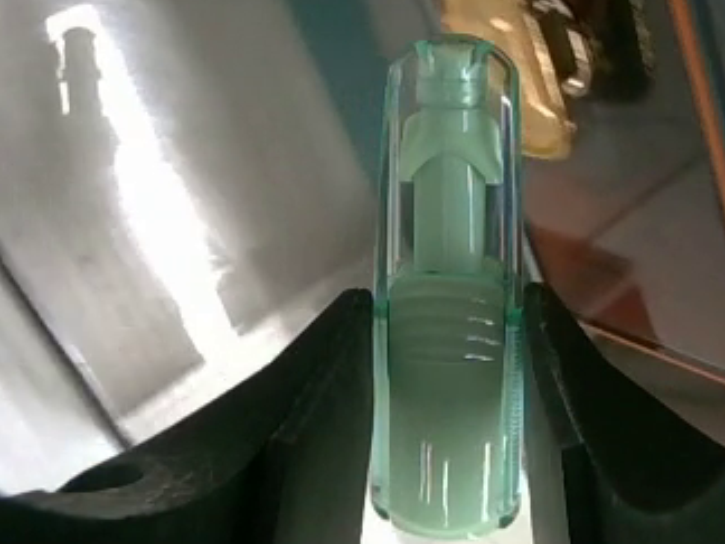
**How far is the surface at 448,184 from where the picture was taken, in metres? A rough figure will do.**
0.14 m

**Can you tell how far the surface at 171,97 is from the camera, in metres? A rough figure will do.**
0.26 m

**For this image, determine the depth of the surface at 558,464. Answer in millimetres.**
78 mm

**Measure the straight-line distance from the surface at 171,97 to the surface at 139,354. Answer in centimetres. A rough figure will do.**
8 cm

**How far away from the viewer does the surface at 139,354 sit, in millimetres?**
270 mm

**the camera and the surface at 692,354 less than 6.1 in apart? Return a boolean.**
false

